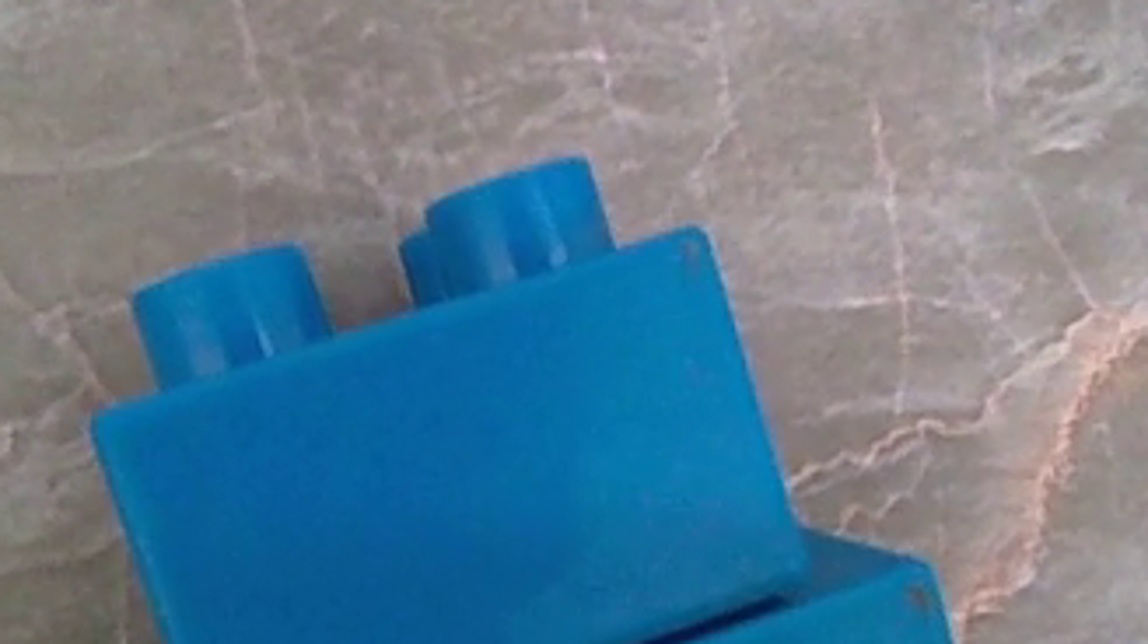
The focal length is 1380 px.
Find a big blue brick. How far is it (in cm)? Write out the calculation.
Position in the image: (407, 519)
Edge pixels: (138, 558), (739, 357)
Span in pixels = √((739 - 138)² + (558 - 357)²) = 634 px
Actual span ≈ 3.1 cm
Depth = focal length · actual span / span in pixels = 1380 · 3.1 / 634 = 6.7 cm
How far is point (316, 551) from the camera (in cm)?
6.6
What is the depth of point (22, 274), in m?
0.091
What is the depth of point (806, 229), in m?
0.102
